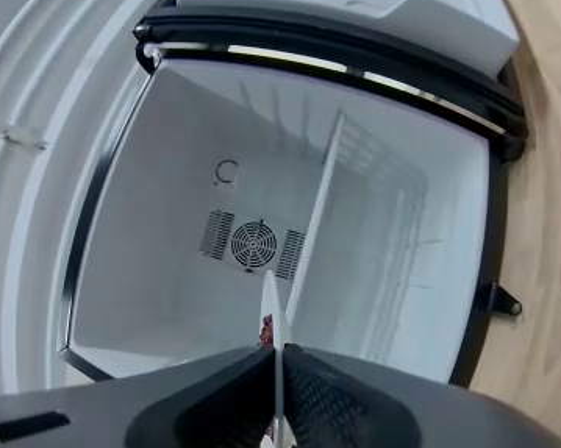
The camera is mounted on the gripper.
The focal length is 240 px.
> how far pixel (121, 342) from pixel (91, 261)
(in m) Reply in plain English.
The straight-line distance between pixel (121, 342) and pixel (91, 261) is 0.114 metres.
> Depth estimate for pixel (419, 353), please. (in m) Reply in plain English.
The camera's distance to pixel (419, 353) comes out to 0.240 metres.
> distance from camera to pixel (103, 85)? (in m) Reply in plain English.
Pixel (103, 85) is at a depth of 0.878 metres.
> Calculate the distance from pixel (103, 85) to pixel (416, 85). (in m) Reply in plain English.
The distance separating pixel (103, 85) and pixel (416, 85) is roughly 1.288 metres.
> Please report the distance between the lens and pixel (416, 85). (in m) Reply in plain English.
The depth of pixel (416, 85) is 0.203 metres.
> Q: distance between pixel (427, 255) and pixel (419, 353)? (in m) Reply in plain English.
In the real scene, pixel (427, 255) and pixel (419, 353) are separated by 0.131 metres, point to point.
> Along the viewing direction, how far away is pixel (121, 342)? (in m) Reply in plain English.
Looking through the camera, pixel (121, 342) is about 0.253 metres away.
